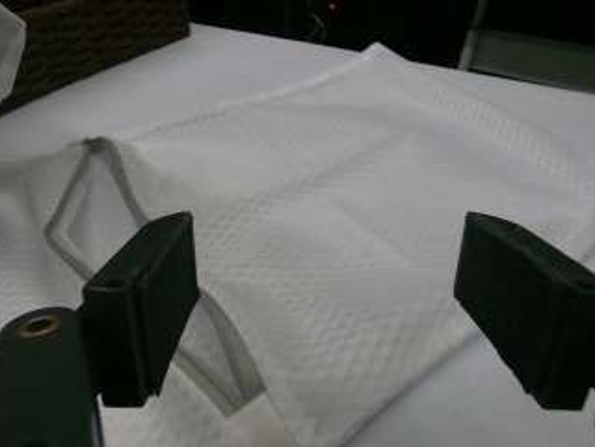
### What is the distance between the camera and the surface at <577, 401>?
7.2 cm

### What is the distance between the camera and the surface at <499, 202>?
25.5 cm

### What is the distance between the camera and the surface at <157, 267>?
8.0 cm

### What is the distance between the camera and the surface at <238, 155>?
29.6 cm

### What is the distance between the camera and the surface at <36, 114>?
35.0 cm

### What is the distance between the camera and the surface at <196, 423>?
14.6 cm

